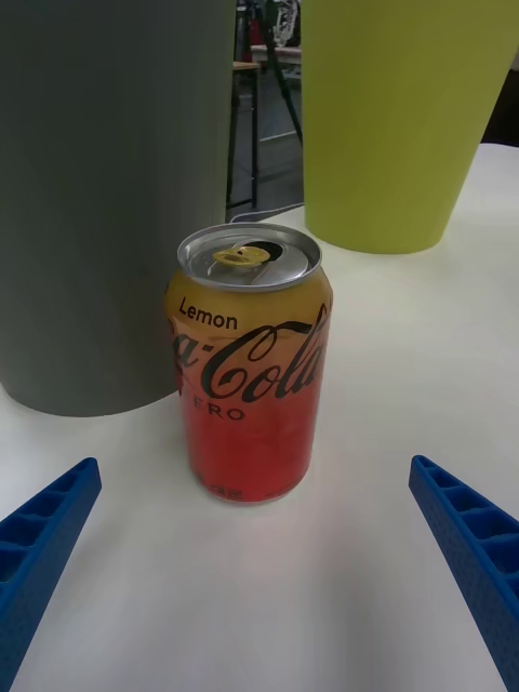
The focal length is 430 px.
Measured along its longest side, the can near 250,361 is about thirteen centimetres.
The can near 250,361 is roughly six centimetres across.
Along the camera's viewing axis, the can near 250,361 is fifteen centimetres out.
